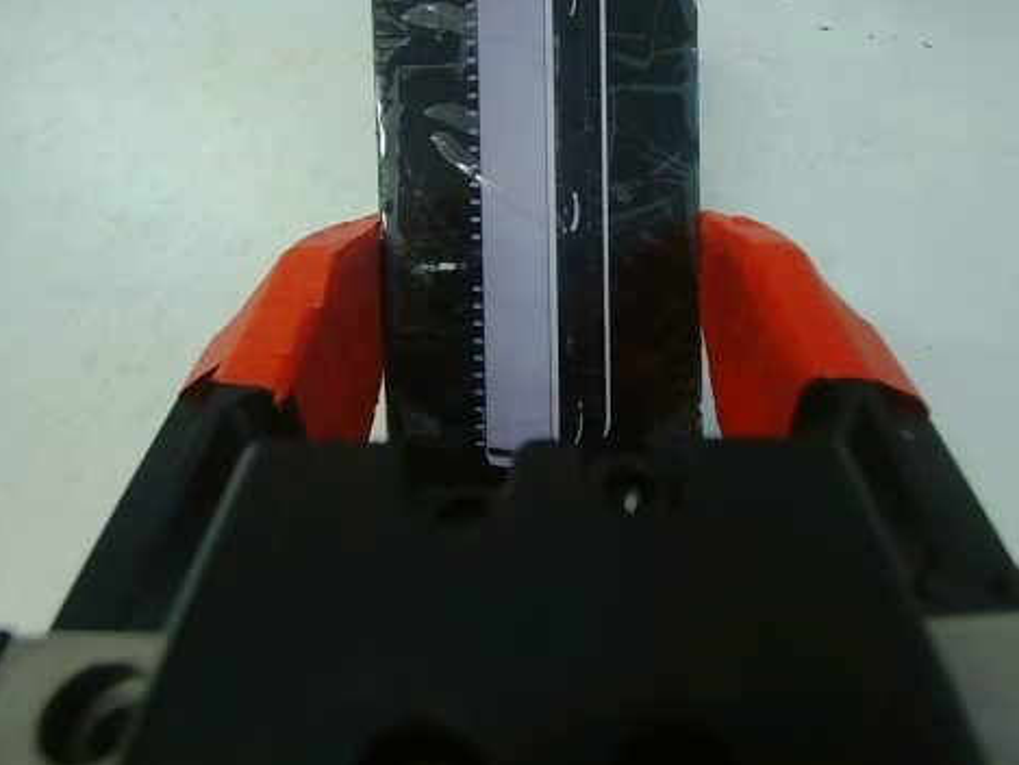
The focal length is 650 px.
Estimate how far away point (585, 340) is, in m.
0.111
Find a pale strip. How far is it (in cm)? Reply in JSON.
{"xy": [522, 190], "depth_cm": 10.9}
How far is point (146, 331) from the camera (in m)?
0.132
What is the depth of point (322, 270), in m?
0.096
